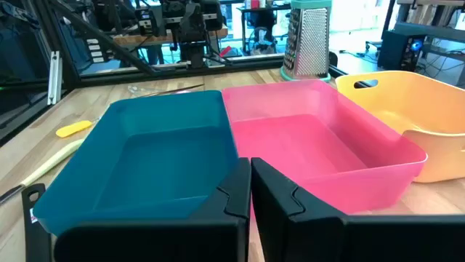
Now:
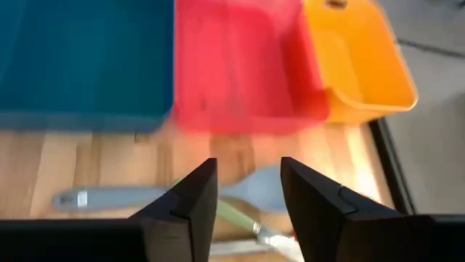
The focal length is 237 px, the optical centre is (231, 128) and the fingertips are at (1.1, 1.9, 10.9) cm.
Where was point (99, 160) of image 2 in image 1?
out of view
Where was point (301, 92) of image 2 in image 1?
[373, 153]
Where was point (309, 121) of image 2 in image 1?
[401, 165]
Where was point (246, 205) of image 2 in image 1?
out of view
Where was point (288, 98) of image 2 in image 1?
[361, 163]
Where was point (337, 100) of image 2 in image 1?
[423, 135]
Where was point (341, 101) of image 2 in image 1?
[428, 134]
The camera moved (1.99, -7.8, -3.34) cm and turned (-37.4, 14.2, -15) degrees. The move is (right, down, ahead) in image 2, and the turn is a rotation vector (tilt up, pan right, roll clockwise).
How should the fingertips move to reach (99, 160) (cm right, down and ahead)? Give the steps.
Match in image 1: out of view, so can't triangulate
Depth by eye: about 25.0 cm
Right of the camera = (x - centre x) * depth / focal length = (99 - 231) * 25.0 / 237 = -13.9 cm
Down from the camera = (y - centre y) * depth / focal length = (160 - 128) * 25.0 / 237 = 3.4 cm
Offset = (right, down, depth) - fingertips = (-13.9, 3.4, 25.0) - (1.1, 1.9, 10.9) = (-15.0, 1.5, 14.1) cm
If I closed now, would that point be between the fingertips? no
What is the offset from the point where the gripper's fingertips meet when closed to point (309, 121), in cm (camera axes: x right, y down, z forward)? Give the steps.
Match in image 1: (401, 165)
Lens distortion: small
Without the rotation = (401, 165) rotated by (37.4, -14.2, 15) degrees = (337, 42)
Shift in y = 42 - 121 = -79 px
Pixels from centre = 42 - 128 = -86 px
Depth = (focal length * move down - pixels from centre * move ahead) / shift = (237 * (-7.8) - (-86) * (-3.34)) / (-79) = (-1848.6 - 287.24) / (-79) = -2135.84 / (-79) = 27.0 cm
Right of the camera = (x - centre x) * depth / focal length = (309 - 231) * 27.0 / 237 = 8.9 cm
Down from the camera = (y - centre y) * depth / focal length = (121 - 128) * 27.0 / 237 = -0.8 cm
Offset = (right, down, depth) - fingertips = (8.9, -0.8, 27.0) - (1.1, 1.9, 10.9) = (7.8, -2.7, 16.1) cm
If I closed now, would that point be between the fingertips? no
